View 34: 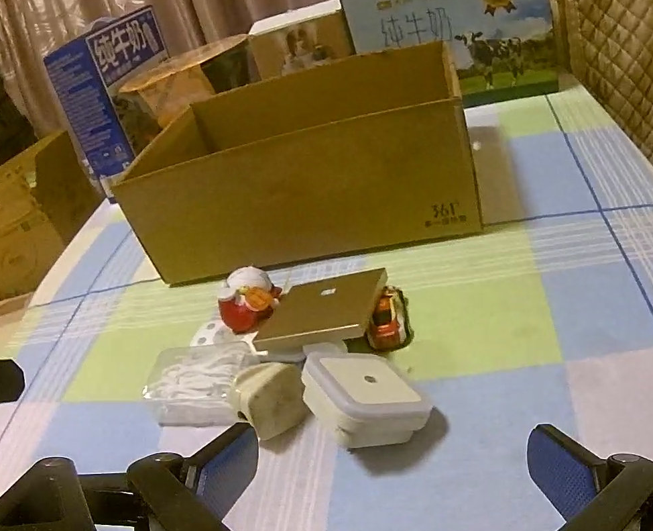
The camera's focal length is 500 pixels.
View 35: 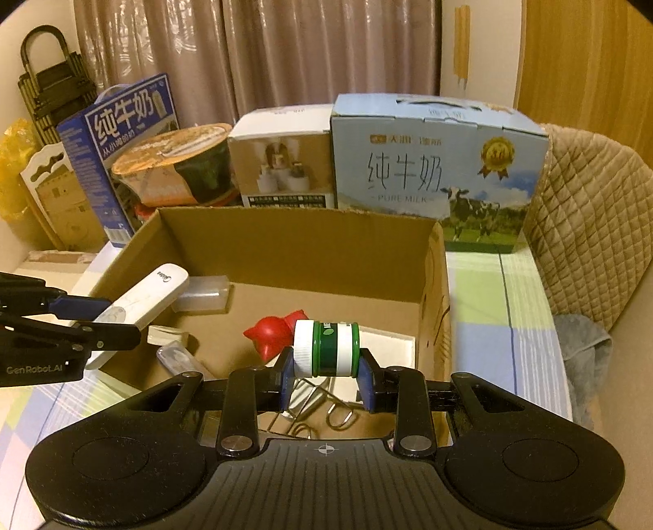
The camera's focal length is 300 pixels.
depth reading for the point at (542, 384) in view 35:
26.9cm.
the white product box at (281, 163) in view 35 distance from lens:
35.5cm.
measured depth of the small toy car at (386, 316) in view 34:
35.3cm.
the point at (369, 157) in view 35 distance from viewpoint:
33.0cm.
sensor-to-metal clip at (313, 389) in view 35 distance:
27.6cm.
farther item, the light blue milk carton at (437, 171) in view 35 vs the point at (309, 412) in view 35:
The light blue milk carton at (437, 171) in view 35.
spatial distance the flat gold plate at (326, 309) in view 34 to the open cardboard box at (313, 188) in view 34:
11.3cm.
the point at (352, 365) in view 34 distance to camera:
29.6cm.
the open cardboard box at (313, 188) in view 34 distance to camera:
42.1cm.
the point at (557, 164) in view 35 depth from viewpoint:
35.4cm.
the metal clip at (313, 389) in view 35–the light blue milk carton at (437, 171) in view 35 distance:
27.9cm.
